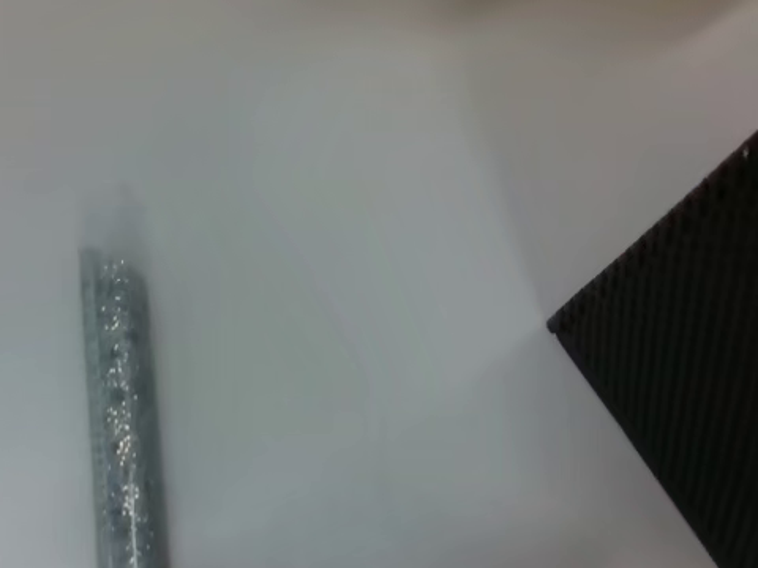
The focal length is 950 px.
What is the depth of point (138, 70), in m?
0.232
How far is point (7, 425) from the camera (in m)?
0.206
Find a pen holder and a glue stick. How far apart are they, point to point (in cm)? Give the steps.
Pen holder: pixel (679, 406), depth ≈ 18.5 cm
Glue stick: pixel (127, 482), depth ≈ 19.4 cm
Offset across the image ≈ 10.9 cm
Depth offset = 19.4 − 18.5 = 0.9 cm
Total distance = √(offset across the image² + depth offset²) = √(10.9² + 0.9²) = 10.9 cm
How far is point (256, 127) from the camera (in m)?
0.229
